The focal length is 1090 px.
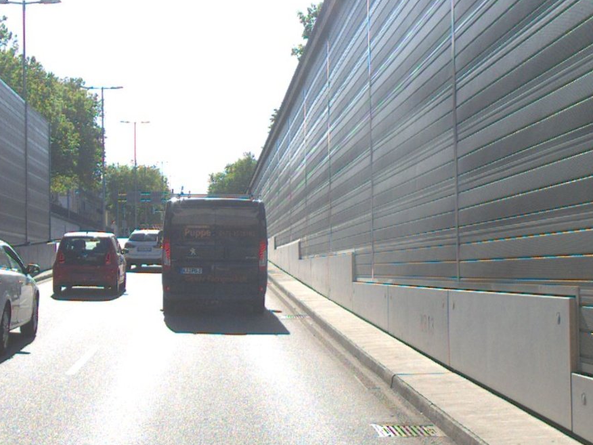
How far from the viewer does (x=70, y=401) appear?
10005mm

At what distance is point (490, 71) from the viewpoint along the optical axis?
404 inches

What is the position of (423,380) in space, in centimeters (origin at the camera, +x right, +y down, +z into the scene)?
(124, 147, 1077)

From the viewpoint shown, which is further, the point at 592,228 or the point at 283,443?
the point at 283,443

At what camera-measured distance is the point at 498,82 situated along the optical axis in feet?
33.0

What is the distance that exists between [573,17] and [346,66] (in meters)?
13.0

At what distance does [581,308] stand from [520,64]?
2334 mm

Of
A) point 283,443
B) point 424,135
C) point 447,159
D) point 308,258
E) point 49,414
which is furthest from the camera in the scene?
point 308,258

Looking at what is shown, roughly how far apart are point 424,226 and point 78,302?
37.1ft

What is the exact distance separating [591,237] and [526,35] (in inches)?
86.8

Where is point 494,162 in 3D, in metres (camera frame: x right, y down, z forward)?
(1.82, -0.52, 10.27)

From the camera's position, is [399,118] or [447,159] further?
[399,118]

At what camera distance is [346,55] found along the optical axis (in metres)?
20.8

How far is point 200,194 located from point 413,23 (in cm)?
840

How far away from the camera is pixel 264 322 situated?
1913 centimetres

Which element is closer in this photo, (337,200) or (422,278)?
(422,278)

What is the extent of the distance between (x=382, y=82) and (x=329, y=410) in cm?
774

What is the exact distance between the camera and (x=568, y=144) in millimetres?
8131

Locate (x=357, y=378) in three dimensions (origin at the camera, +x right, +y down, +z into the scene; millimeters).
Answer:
(659, 1620, 11913)

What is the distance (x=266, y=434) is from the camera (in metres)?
8.64

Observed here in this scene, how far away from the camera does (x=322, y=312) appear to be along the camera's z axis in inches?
774

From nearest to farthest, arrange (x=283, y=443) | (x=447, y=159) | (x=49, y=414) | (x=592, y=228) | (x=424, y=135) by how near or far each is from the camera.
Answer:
1. (x=592, y=228)
2. (x=283, y=443)
3. (x=49, y=414)
4. (x=447, y=159)
5. (x=424, y=135)

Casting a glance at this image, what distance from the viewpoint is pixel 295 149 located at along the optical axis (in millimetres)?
33698
